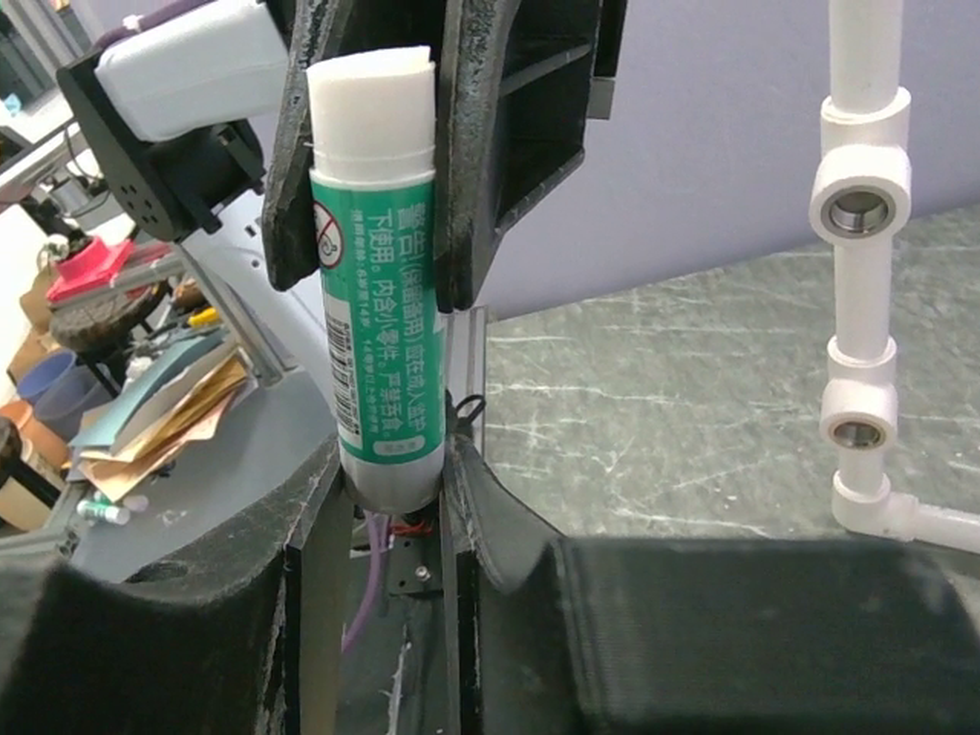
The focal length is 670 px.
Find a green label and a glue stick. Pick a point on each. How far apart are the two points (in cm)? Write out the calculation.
Green label: pixel (372, 222), depth ≈ 9.2 cm
Glue stick: pixel (368, 88), depth ≈ 8.4 cm
Offset in the image plane ≈ 1.6 cm
Depth offset = 9.2 − 8.4 = 0.8 cm
Straight-line distance = √(offset in the image plane² + depth offset²) = √(1.6² + 0.8²) = 1.8 cm
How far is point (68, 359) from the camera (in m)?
2.54
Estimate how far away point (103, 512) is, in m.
0.80
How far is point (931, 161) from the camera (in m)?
0.68
